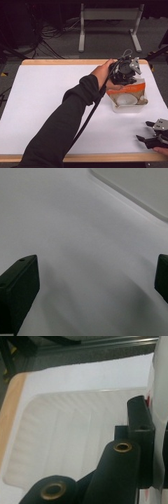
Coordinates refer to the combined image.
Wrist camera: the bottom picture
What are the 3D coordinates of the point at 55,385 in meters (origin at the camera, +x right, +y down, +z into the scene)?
(-0.056, -0.071, 0.455)

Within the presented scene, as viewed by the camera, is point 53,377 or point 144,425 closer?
point 144,425

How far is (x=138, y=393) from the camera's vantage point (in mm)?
264

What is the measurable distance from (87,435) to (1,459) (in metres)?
0.21

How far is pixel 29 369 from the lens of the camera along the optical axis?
1.55 m

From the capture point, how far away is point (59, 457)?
34.1 cm

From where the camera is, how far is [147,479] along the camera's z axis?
0.289 ft

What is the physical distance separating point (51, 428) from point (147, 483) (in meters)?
0.28

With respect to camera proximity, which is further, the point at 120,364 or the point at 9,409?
the point at 9,409

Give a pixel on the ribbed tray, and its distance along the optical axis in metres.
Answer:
(67,430), 0.350 metres

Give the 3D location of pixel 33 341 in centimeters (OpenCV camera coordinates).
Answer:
(-35.4, -57.4, 166.2)

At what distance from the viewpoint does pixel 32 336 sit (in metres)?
1.69

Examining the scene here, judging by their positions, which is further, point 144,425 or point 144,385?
point 144,385

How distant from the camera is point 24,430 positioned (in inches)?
13.05

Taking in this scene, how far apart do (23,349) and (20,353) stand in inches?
4.62

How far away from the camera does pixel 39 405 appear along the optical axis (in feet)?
1.12

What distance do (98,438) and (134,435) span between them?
0.823 feet

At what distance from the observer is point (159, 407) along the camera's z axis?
0.09 m
